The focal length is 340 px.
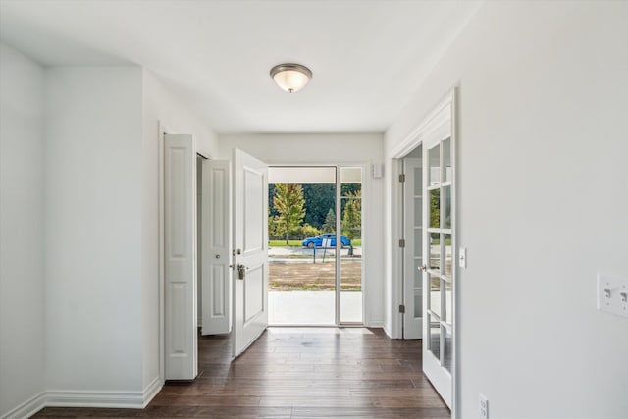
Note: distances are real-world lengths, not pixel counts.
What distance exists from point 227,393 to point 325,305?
3.23m

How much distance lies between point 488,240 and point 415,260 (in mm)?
2296

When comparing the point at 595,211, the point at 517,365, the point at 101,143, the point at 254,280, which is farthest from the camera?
the point at 254,280

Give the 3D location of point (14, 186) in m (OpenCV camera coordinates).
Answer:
(-1.95, -0.15, 2.23)

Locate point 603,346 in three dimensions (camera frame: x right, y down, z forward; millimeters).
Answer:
(863, 409, 1019)

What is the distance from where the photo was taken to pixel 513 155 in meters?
1.49

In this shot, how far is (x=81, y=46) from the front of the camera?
220 centimetres

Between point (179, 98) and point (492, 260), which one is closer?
point (492, 260)

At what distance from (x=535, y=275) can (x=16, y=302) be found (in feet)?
9.76

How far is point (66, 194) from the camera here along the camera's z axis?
2.48 m

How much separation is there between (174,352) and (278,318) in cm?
217

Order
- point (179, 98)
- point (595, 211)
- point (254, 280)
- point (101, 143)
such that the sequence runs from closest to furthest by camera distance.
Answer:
point (595, 211), point (101, 143), point (179, 98), point (254, 280)

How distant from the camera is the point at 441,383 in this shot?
259 cm

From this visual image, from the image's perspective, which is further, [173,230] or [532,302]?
[173,230]

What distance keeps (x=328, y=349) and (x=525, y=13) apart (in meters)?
3.22

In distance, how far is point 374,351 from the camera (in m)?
3.53

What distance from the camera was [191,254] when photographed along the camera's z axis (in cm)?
283

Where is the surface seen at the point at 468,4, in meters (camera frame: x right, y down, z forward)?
(0.79, -1.05, 1.75)

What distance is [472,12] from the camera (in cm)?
181

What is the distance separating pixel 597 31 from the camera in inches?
40.9

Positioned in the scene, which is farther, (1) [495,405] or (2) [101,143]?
(2) [101,143]

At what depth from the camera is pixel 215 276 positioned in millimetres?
4082

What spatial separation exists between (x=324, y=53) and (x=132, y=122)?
146cm
